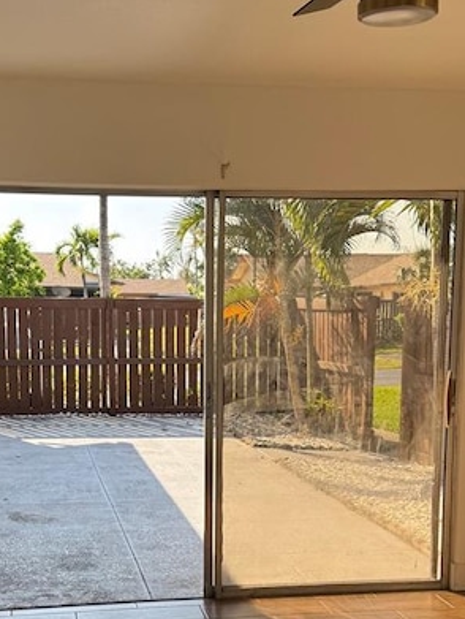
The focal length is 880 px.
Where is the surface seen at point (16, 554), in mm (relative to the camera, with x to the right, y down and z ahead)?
(-1266, 1434, 4945)

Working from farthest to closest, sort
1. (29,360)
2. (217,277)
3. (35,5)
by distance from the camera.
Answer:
(29,360) → (217,277) → (35,5)

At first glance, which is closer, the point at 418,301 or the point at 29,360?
the point at 418,301

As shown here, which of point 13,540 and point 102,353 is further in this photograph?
point 102,353

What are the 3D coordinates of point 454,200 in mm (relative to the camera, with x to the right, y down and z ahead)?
(1089, -522, 4514)

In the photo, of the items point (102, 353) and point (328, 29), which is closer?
point (328, 29)

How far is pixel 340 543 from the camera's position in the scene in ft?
14.6

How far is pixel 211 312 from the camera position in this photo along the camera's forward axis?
14.0 feet

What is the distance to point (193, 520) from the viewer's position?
591 cm

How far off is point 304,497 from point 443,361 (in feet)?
3.22

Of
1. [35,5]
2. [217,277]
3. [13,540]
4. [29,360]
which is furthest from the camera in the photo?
[29,360]

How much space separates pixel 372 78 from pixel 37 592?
116 inches

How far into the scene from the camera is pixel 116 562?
4.82 metres

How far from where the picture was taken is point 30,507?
6.14 metres

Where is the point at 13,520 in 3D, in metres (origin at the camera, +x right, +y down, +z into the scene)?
(-1.49, 1.43, 5.77)

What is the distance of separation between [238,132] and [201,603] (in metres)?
2.26

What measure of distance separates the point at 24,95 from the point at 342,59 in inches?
55.0

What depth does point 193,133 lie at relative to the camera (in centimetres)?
419

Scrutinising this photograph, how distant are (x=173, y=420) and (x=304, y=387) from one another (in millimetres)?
6170

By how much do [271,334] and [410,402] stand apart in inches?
31.9

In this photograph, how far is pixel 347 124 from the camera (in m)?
4.35

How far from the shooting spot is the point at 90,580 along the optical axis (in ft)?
14.7

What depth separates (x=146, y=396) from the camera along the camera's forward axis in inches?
414
